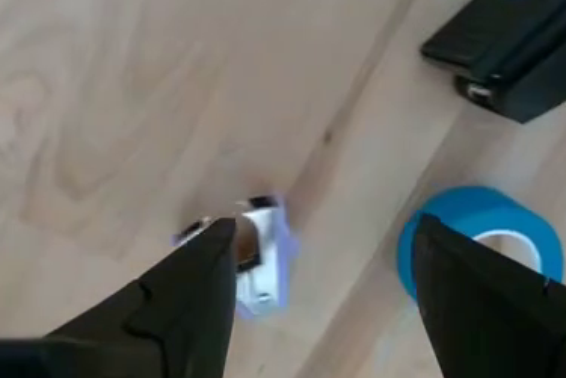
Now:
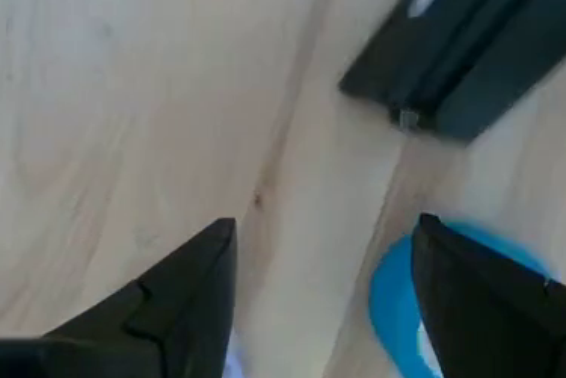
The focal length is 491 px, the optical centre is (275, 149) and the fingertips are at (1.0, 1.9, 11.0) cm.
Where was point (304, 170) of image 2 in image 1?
[373, 116]
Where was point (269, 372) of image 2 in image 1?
[303, 282]
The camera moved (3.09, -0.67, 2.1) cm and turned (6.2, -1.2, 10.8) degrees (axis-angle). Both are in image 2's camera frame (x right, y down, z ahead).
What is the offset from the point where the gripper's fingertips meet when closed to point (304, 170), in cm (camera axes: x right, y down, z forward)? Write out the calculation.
Same point in image 1: (373, 116)
Lens distortion: small
Without the rotation = (373, 116) rotated by (-6.2, 1.2, -10.8) degrees = (380, 150)
Shift in x = 380 - 304 = 76 px
Pixels from centre = 380 - 275 = 105 px
Depth = (focal length × move right - pixels from centre × move ahead) / shift = (491 × 3.09 - 105 × 2.1) / 76 = (1517.19 - 220.5) / 76 = 1296.69 / 76 = 17.1 cm
Right of the camera = (x - centre x) × depth / focal length = (304 - 275) × 17.1 / 491 = 1.0 cm
Down from the camera = (y - centre y) × depth / focal length = (170 - 149) × 17.1 / 491 = 0.7 cm
Offset = (right, down, depth) - fingertips = (1.0, 0.7, 17.1) - (1.0, 1.9, 11.0) = (0.0, -1.2, 6.1) cm
Would the fingertips close on that exact spot? no
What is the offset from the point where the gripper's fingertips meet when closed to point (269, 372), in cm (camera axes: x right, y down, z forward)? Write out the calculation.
Same point in image 1: (303, 282)
Lens distortion: small
Without the rotation = (303, 282) rotated by (-6.2, 1.2, -10.8) degrees = (345, 332)
Shift in x = 345 - 269 = 76 px
Pixels from centre = 345 - 275 = 70 px
Depth = (focal length × move right - pixels from centre × move ahead) / shift = (491 × 3.09 - 70 × 2.1) / 76 = (1517.19 - 147) / 76 = 1370.19 / 76 = 18.0 cm
Right of the camera = (x - centre x) × depth / focal length = (269 - 275) × 18.0 / 491 = -0.2 cm
Down from the camera = (y - centre y) × depth / focal length = (372 - 149) × 18.0 / 491 = 8.2 cm
Offset = (right, down, depth) - fingertips = (-0.2, 8.2, 18.0) - (1.0, 1.9, 11.0) = (-1.2, 6.3, 7.0) cm
Would the fingertips close on that exact spot? no
